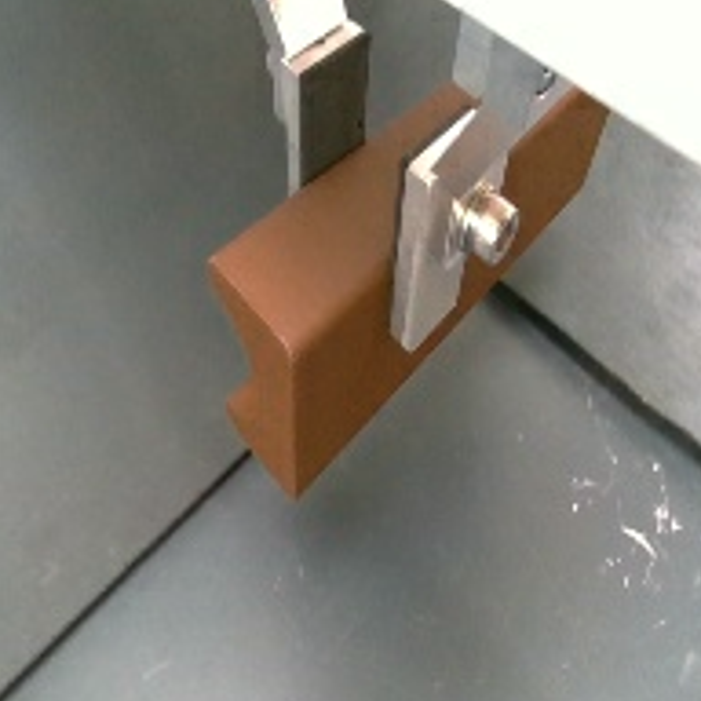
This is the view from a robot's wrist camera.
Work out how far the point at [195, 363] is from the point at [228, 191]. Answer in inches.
That's roughly 2.1 in.
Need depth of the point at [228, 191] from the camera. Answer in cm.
The depth is 23.1 cm.
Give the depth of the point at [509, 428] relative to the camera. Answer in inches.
It's 10.0 in away.
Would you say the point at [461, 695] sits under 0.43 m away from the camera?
yes
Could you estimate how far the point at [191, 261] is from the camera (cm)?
Roughly 22.3 cm from the viewpoint.
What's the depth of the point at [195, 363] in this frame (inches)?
Its depth is about 8.8 in.
